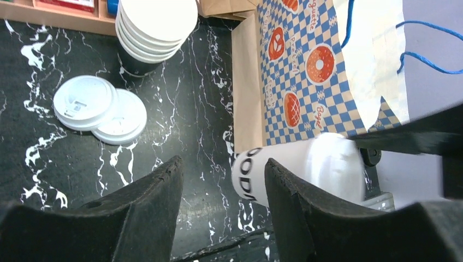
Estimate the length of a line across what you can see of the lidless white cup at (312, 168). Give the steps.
True span ≈ 13.3 cm
Opposite edges: (232, 172), (363, 167)
Span in pixels = √((363 − 232)² + (172 − 167)²) = 131 px
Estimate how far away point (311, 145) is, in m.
0.201
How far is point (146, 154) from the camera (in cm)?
41.0
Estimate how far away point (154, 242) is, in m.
0.089
